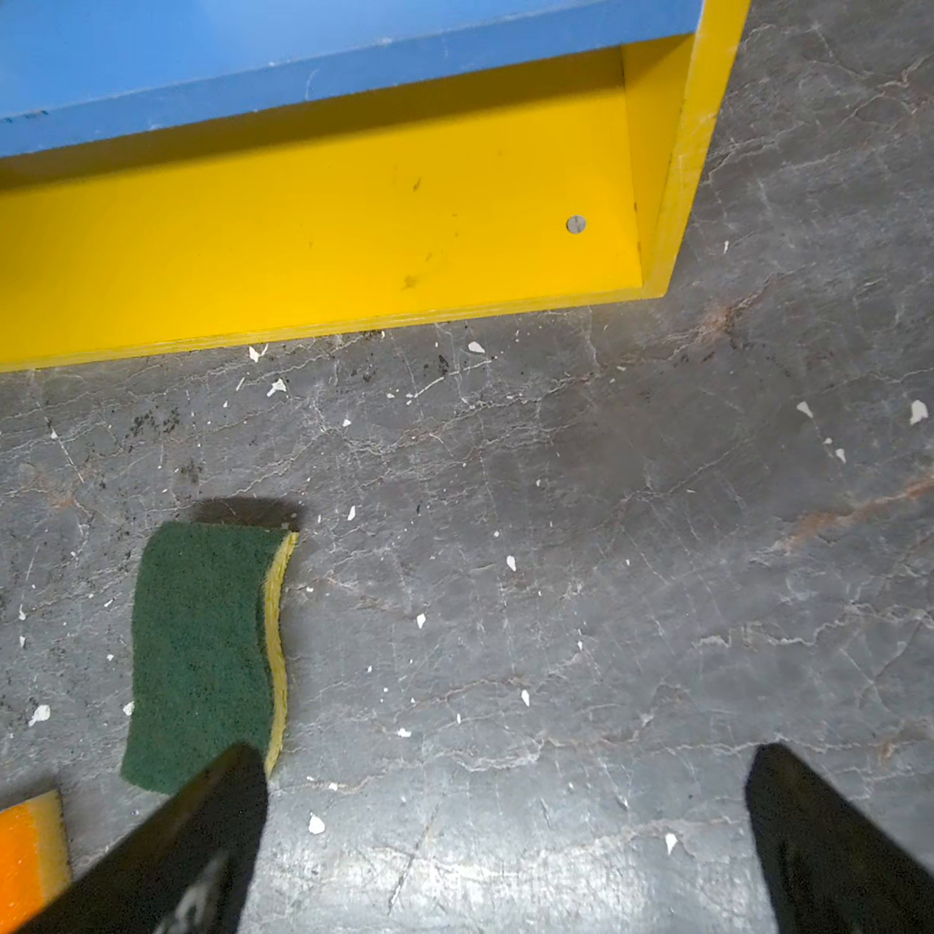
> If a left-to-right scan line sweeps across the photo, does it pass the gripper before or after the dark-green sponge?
After.
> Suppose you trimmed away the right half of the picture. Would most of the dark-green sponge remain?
Yes.
